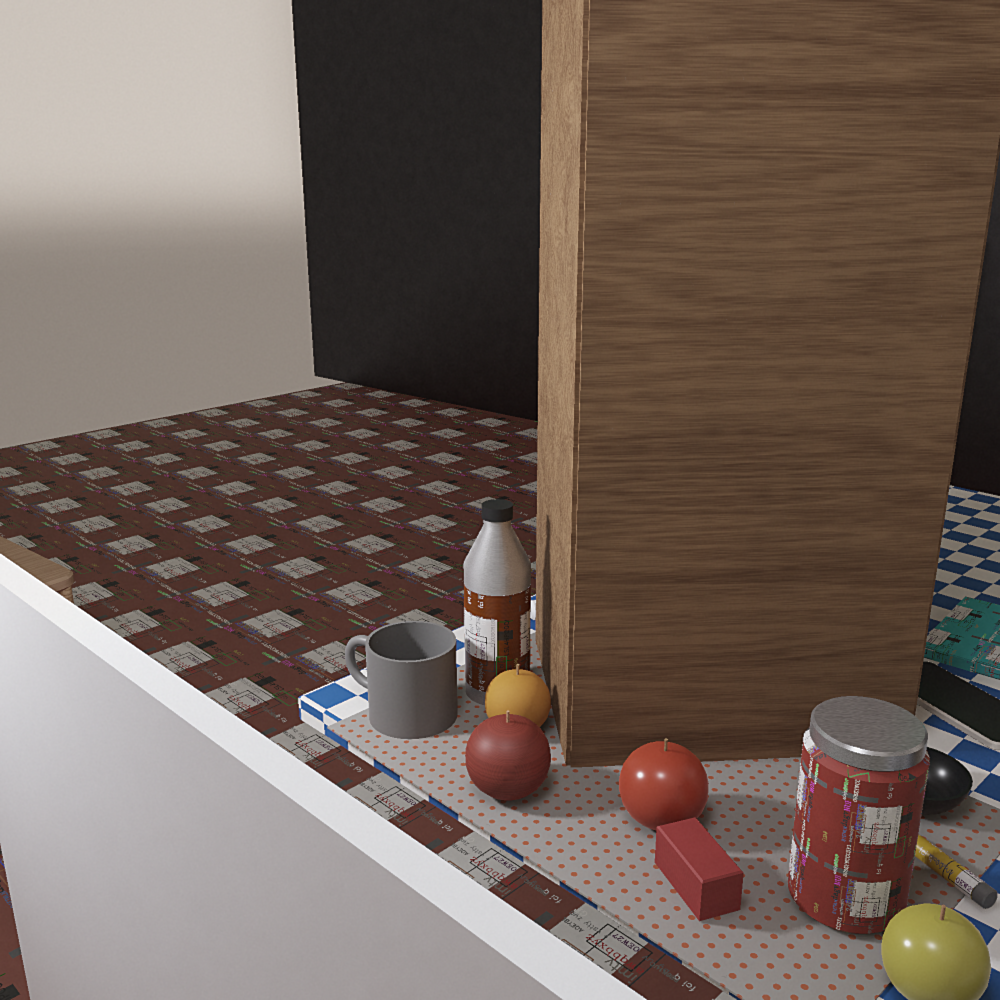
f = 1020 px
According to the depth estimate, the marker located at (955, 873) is 75 cm from the camera.
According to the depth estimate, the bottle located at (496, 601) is 97 cm from the camera.
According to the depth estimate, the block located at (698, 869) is 72 cm from the camera.
